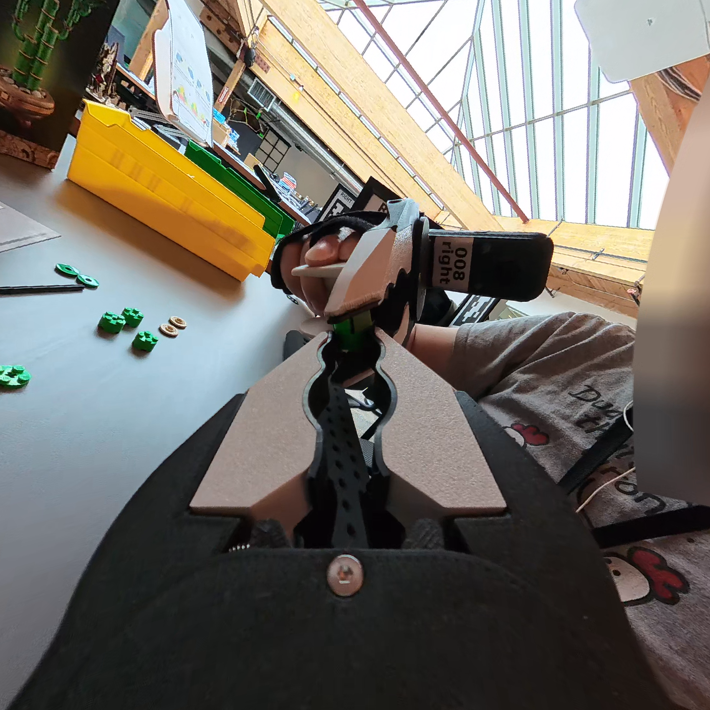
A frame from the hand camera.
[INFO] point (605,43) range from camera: 1767 mm.
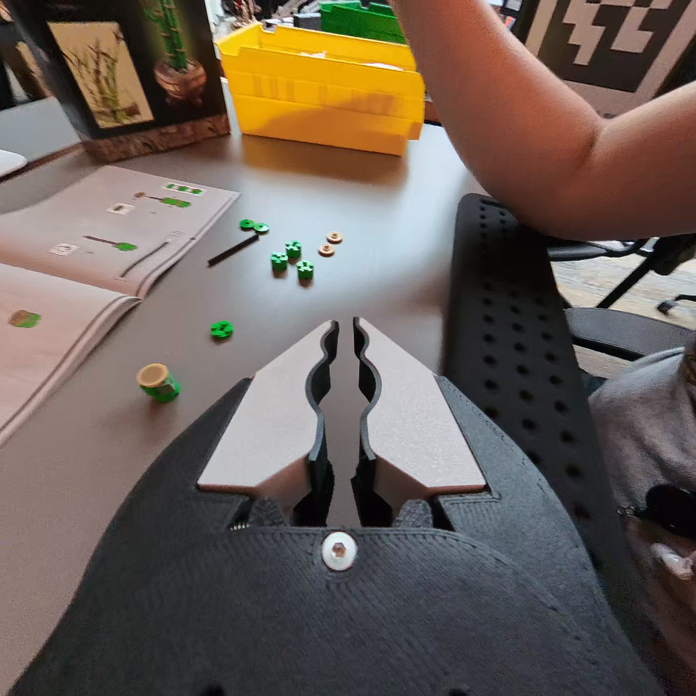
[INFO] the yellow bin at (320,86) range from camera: 409 mm.
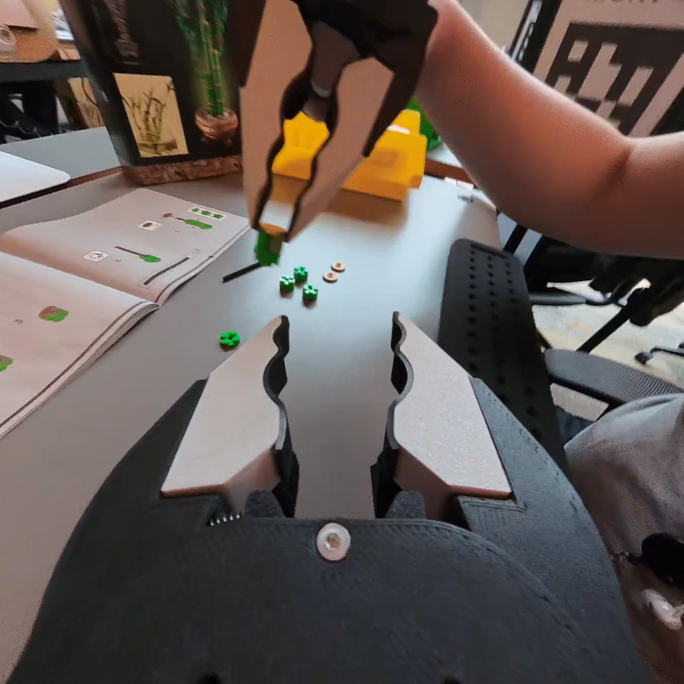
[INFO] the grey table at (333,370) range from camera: 243 mm.
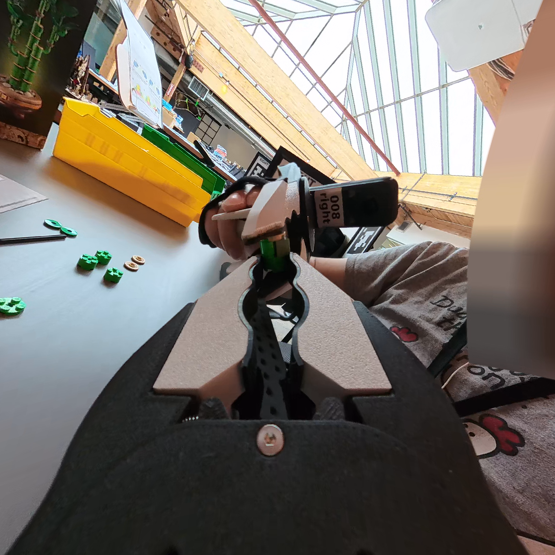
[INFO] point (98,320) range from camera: 213 mm.
